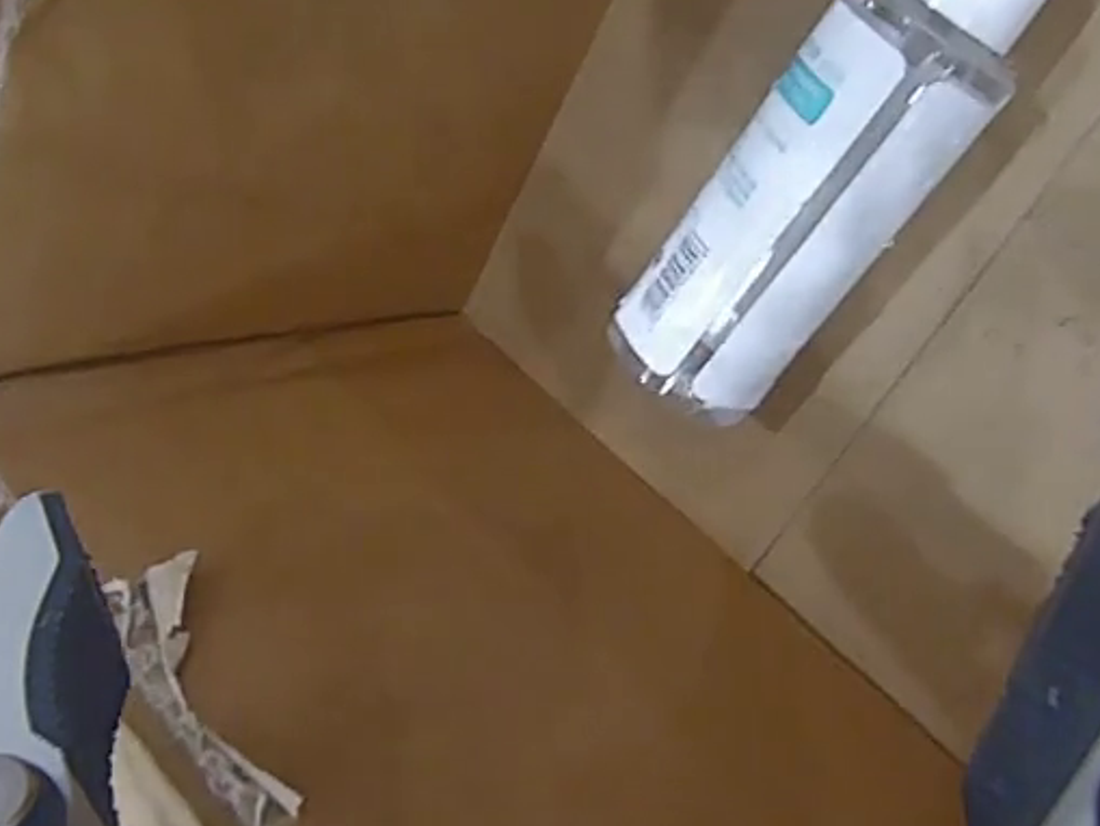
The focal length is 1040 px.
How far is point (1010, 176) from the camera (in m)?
0.214
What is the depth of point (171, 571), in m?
0.178
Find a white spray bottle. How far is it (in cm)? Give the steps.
Position in the image: (895, 83)
Opposite edges: (813, 31), (962, 153)
Size in pixels = √((962 − 813)² + (153 − 31)²) = 193 px
Actual size ≈ 3.6 cm
Distance from the camera = focal length × actual size ÷ size in pixels = 1040 × 3.6 ÷ 193 = 19.4 cm
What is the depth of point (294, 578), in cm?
19.5
